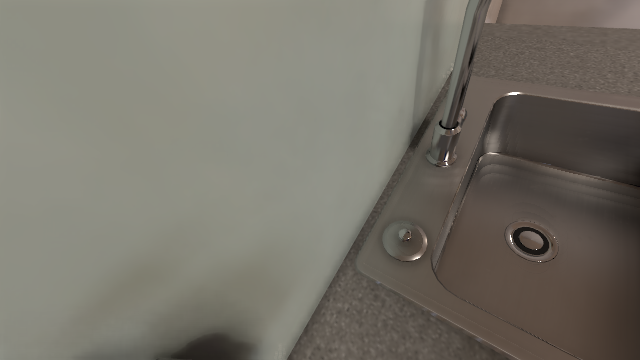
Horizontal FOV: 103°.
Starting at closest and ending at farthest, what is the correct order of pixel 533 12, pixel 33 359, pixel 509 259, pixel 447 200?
pixel 33 359 < pixel 447 200 < pixel 509 259 < pixel 533 12

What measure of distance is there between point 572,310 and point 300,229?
53.0cm

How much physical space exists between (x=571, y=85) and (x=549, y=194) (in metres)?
0.233

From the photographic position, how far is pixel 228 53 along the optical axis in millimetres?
127

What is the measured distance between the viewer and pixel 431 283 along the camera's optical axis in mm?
361

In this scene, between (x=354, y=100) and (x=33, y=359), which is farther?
(x=354, y=100)

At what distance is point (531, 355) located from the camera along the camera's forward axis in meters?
0.295

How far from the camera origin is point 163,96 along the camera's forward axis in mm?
109

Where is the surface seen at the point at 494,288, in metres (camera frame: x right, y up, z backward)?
(0.334, -0.208, -0.489)

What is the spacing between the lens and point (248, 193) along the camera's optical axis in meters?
0.173

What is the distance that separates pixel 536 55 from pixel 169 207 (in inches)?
32.20

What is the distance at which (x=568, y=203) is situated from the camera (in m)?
0.554

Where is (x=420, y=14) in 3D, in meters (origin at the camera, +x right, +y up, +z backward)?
(0.129, 0.212, -0.327)

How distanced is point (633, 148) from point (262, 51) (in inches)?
29.17

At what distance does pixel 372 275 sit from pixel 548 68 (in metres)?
0.614

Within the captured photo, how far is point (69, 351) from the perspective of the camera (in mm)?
112

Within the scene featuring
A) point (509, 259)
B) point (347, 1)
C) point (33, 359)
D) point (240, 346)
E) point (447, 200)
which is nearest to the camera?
point (33, 359)

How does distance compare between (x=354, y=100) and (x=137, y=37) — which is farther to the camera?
(x=354, y=100)

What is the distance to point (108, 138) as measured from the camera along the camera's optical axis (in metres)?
0.098

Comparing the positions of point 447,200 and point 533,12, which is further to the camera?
point 533,12

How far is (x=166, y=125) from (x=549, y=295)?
644mm

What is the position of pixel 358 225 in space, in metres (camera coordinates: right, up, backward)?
(0.062, -0.074, -0.414)

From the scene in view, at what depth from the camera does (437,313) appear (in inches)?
13.28
